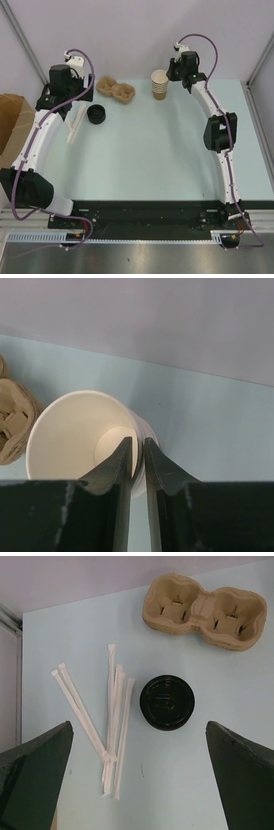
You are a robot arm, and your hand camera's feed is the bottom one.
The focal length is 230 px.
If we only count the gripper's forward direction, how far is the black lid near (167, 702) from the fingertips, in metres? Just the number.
0.169
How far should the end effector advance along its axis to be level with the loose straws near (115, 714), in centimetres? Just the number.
18.2
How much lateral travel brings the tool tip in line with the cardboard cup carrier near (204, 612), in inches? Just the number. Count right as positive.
4.4
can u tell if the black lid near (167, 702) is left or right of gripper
right
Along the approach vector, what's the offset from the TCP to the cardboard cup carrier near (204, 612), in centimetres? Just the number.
29.0
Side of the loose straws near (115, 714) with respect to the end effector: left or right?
left
